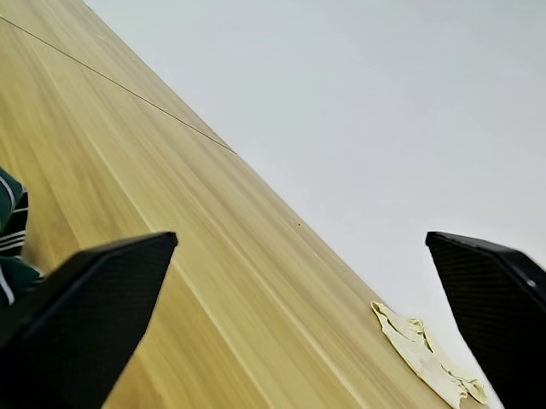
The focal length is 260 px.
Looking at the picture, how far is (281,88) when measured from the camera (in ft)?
2.255

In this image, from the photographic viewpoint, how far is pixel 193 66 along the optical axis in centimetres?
74.6

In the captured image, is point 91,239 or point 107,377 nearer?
point 107,377

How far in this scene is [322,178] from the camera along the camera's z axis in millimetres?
689

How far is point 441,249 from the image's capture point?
0.087m

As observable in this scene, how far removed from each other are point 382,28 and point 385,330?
68.3 cm

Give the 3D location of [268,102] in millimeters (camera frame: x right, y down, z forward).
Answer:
(-27, -307, 699)

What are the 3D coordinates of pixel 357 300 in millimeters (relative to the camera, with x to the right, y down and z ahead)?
(170, 179, 552)

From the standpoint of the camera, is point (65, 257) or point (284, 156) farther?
point (284, 156)

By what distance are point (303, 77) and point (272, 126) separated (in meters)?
0.143

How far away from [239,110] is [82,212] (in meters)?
0.586

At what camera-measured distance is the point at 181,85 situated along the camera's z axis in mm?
764

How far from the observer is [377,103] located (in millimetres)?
632

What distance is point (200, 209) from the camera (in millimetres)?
371

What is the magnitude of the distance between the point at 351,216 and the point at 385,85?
328 mm

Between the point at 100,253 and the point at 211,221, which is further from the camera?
the point at 211,221

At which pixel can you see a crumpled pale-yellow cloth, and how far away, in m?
(422, 353), 0.520 m

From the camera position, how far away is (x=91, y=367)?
0.198 feet
